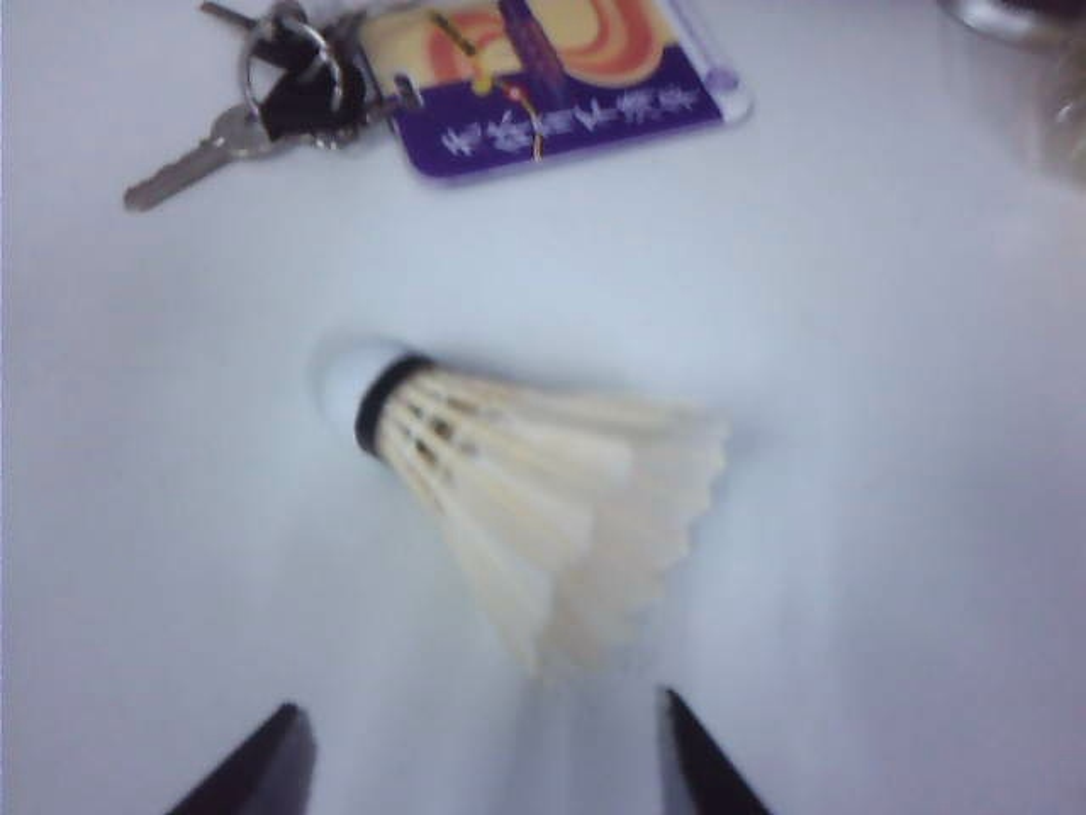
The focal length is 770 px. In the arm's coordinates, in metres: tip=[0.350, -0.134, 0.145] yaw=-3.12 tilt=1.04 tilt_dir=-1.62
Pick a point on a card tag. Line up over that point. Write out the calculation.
Card tag: pixel (511, 77)
Going straight down, the gripper lands at: (463, 771)
Error right in the image: about -0.002 m
Error up in the image: about 0.189 m
Image right, in the arm's axes = (cos(yaw), sin(yaw)) = (cos(-3.12), sin(-3.12)) = (-1.000, -0.022)
Image up, in the arm's axes = (-sin(yaw), cos(yaw)) = (0.022, -1.000)
Move = error right * image right + error up * image up = -0.002 * (-1.000, -0.022) + 0.189 * (0.022, -1.000) = (0.006, -0.189) m
New position = tip + move = (0.350, -0.134) + (0.006, -0.189) = (0.356, -0.323) m
Distance to move = sqrt(0.006^2 + (-0.189)^2) = 0.189 m
Lined up already (within 0.02 m)? 0.189 >= 0.02, so no
